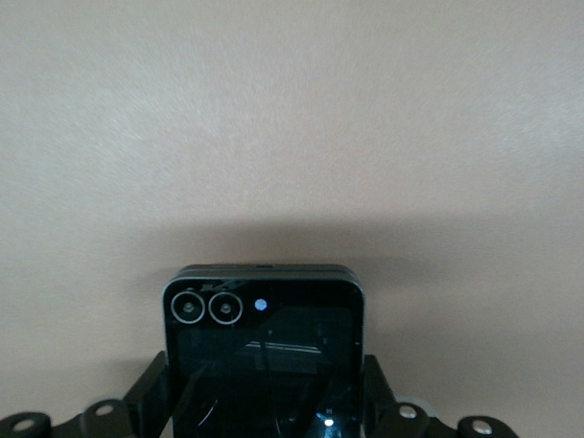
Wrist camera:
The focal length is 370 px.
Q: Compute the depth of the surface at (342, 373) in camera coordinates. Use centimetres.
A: About 13.2 centimetres from the camera.
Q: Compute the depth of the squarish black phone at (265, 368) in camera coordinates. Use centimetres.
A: About 13.1 centimetres from the camera.
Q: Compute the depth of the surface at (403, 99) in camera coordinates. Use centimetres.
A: About 16.2 centimetres from the camera.
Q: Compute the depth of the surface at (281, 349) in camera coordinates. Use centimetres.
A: About 13.1 centimetres from the camera.
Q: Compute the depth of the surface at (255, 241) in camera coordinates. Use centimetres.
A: About 16.0 centimetres from the camera.
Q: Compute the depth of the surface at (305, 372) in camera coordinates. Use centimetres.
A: About 13.1 centimetres from the camera.
